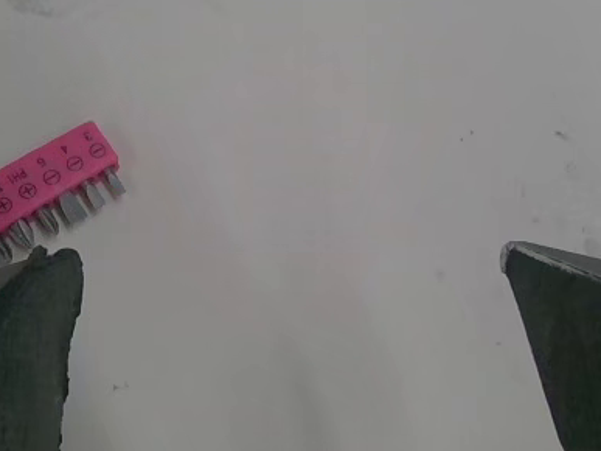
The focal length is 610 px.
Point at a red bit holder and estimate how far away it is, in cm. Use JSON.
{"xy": [61, 174], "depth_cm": 16.6}
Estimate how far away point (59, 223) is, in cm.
16.9
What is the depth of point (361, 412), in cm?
15.9
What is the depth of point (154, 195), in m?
0.18
